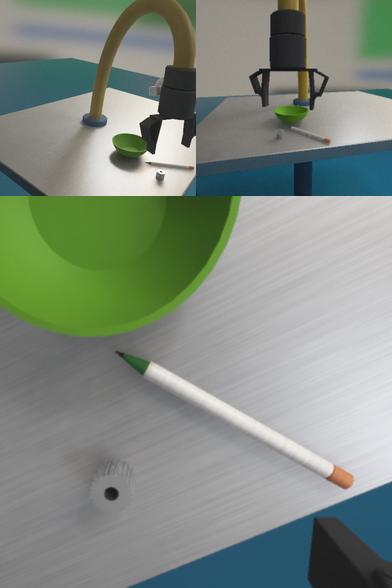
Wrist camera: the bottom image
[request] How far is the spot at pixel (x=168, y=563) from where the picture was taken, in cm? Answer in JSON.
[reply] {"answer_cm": 20.6}
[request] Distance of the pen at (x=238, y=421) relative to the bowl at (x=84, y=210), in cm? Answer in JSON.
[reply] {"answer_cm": 11.3}
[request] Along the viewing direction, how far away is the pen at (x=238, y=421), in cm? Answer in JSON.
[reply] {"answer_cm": 18.3}
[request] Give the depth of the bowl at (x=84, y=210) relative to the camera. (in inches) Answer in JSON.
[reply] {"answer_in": 6.4}
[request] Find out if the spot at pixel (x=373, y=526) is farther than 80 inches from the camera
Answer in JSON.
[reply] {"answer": false}
